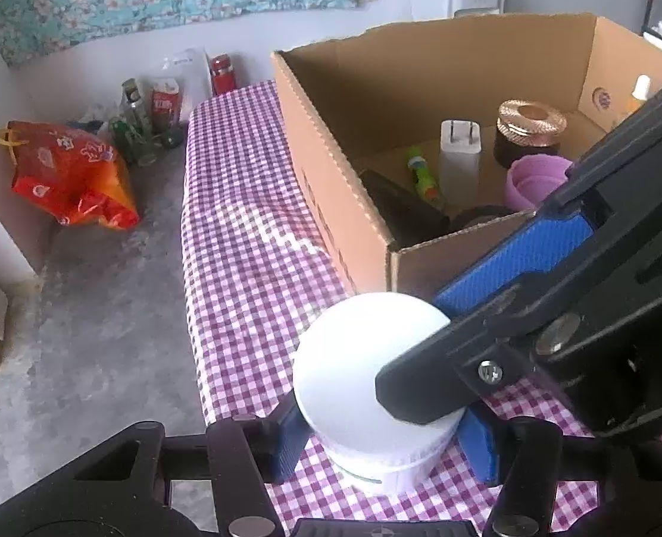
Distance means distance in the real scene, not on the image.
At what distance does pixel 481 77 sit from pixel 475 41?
3.3cm

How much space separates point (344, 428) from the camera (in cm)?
10.6

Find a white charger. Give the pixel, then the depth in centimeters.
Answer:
(461, 155), 28.2 centimeters

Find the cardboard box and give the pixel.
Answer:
(324, 182)

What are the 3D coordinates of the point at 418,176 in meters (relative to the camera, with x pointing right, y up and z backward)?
(0.063, 0.068, -0.317)

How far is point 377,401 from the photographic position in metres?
0.109

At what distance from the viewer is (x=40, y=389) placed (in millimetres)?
837

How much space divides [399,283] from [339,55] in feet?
0.628

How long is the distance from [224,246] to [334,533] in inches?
11.32

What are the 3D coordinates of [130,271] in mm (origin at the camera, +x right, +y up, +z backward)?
(-506, -1, -1036)

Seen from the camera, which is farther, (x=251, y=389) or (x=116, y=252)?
(x=116, y=252)

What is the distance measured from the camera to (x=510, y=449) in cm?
9.0

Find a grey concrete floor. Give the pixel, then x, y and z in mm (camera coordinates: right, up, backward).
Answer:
[86,319], at (-598, -111, -956)

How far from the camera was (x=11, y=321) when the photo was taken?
98.7 cm

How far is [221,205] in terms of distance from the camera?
1.180 feet

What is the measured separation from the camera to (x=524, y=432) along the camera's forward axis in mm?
89

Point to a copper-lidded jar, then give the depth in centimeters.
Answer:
(529, 128), 27.0 centimeters

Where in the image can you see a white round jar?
(368, 378)

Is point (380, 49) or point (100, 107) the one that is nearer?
point (380, 49)

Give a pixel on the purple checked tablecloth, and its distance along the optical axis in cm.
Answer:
[246,235], 33.1 cm

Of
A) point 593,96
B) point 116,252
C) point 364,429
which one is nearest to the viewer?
point 364,429

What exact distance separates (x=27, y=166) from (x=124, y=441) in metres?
0.982

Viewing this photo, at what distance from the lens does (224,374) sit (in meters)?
0.260
